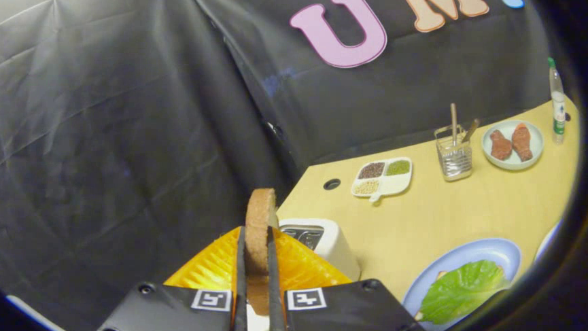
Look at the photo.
| depth at the point at (272, 50) | 32.2 inches |
| the point at (135, 102) camera range | 21.7 inches |
| nearer of the point at (427, 54) and the point at (242, 178) | The point at (427, 54) |
| deeper of the point at (211, 101) and the point at (115, 145) | The point at (211, 101) |
| point-to-point distance the point at (272, 50)–the point at (115, 145) | 29.1 inches |
| measured depth of the point at (202, 135) | 29.0 inches |
